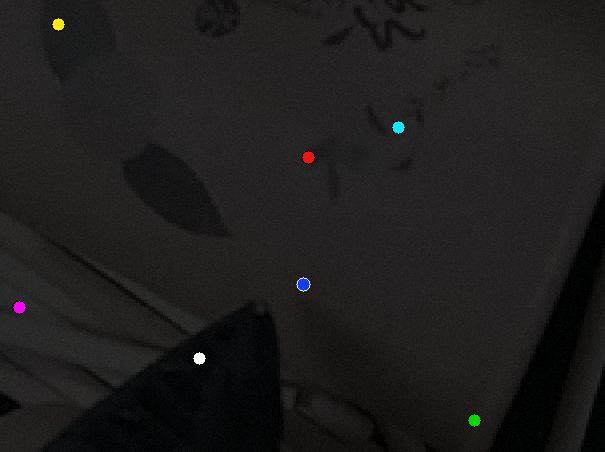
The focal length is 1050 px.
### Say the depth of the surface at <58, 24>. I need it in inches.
5.5 inches

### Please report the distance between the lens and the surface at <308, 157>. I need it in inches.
5.0 inches

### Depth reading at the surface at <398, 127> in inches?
4.9 inches

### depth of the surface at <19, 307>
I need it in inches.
7.4 inches

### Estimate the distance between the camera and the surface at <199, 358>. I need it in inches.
4.8 inches

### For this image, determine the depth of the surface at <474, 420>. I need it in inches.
5.0 inches

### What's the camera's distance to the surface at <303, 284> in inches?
5.2 inches

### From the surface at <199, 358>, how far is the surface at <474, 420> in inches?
1.3 inches

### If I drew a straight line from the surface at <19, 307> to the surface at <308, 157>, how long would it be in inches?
3.2 inches

